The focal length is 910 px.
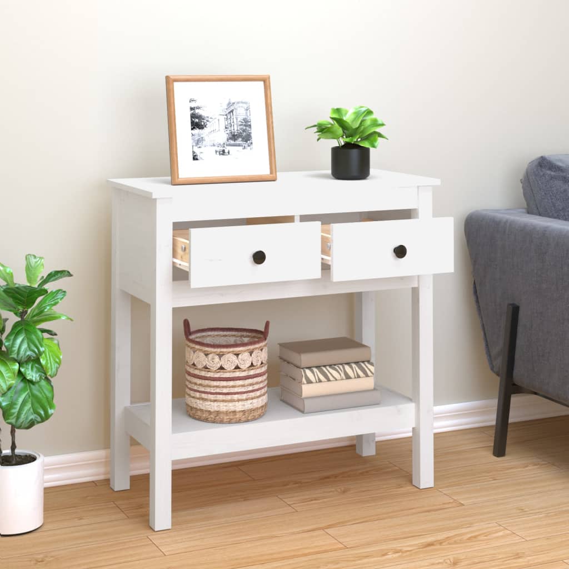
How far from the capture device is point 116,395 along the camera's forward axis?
2.17 m

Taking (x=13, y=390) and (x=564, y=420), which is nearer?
(x=13, y=390)

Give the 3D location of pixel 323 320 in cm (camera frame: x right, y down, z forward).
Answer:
(11, 10, 249)

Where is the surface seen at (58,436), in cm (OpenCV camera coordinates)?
(-56, 37, 224)

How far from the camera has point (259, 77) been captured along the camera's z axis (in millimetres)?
2125

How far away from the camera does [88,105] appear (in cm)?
216

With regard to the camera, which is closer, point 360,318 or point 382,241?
point 382,241

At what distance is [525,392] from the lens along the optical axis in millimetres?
2426

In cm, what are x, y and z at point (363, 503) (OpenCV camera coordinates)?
(19, 51, 213)

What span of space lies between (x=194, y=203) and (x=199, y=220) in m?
0.26

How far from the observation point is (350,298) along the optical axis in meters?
2.53

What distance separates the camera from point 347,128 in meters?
2.18

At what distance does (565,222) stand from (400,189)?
1.57ft

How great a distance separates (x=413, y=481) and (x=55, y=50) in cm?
135

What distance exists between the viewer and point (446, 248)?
6.79ft

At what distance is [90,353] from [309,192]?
69cm

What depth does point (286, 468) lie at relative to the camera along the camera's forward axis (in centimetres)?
237

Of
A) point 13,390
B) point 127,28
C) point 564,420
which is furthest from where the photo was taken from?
point 564,420

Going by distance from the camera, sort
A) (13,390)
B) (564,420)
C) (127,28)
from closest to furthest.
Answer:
(13,390) < (127,28) < (564,420)

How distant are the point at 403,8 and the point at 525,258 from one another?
0.76m

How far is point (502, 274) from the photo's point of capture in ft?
7.97

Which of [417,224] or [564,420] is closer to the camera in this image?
[417,224]

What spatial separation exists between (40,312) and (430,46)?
52.1 inches
